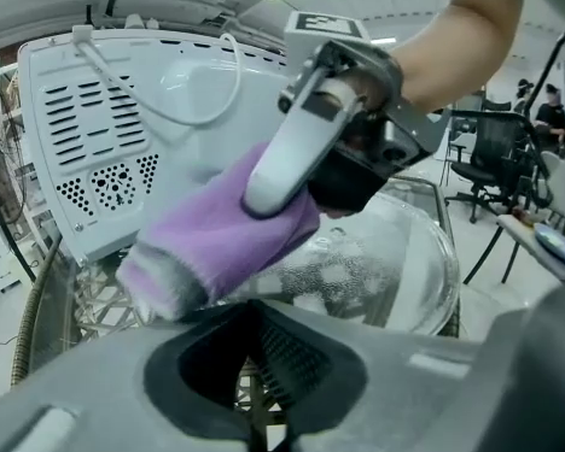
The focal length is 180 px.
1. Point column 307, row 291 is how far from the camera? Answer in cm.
Roughly 15.2 centimetres from the viewpoint.
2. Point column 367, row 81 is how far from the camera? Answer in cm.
Roughly 10.0 centimetres from the viewpoint.
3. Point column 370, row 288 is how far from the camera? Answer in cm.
Roughly 14.9 centimetres from the viewpoint.
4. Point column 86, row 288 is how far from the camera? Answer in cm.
Roughly 13.2 centimetres from the viewpoint.
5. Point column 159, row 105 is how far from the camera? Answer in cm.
Roughly 14.5 centimetres from the viewpoint.
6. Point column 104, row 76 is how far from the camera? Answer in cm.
Roughly 9.0 centimetres from the viewpoint.
